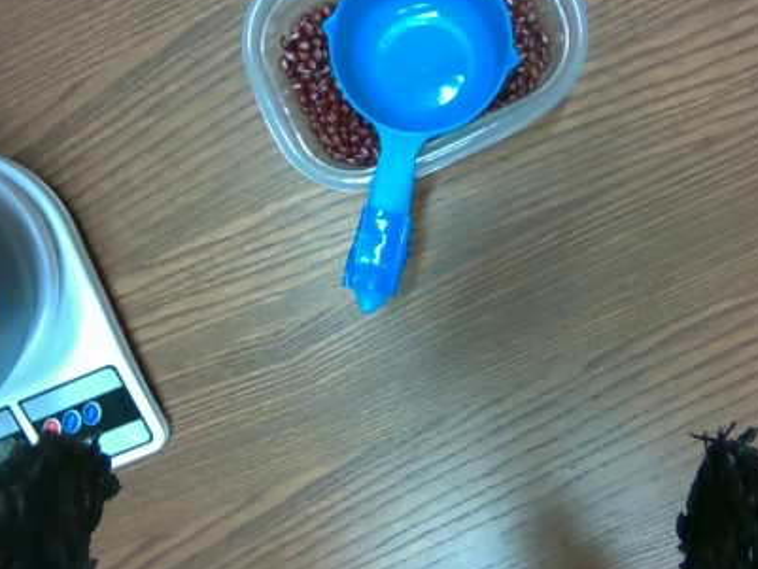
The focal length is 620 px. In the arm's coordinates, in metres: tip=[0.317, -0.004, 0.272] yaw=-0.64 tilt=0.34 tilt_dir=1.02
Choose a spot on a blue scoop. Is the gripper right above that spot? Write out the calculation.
Blue scoop: pixel (418, 53)
Where the gripper would land: (418, 264)
Gap right in the image ~ 0.000 m
Gap up in the image ~ 0.117 m
Image right, in the arm's axes = (cos(yaw), sin(yaw)) = (cos(-0.64), sin(-0.64)) = (0.802, -0.597)
Image up, in the arm's axes = (-sin(yaw), cos(yaw)) = (0.597, 0.802)
Move = gap right * image right + gap up * image up = 0.000 * (0.802, -0.597) + 0.117 * (0.597, 0.802) = (0.070, 0.094) m
Target = tip + move = (0.317, -0.004) + (0.070, 0.094) = (0.387, 0.090) m
Length of the move = sqrt(0.070**2 + 0.094**2) = 0.117 m
Lined up (within 0.02 m)? 0.117 >= 0.02, so no
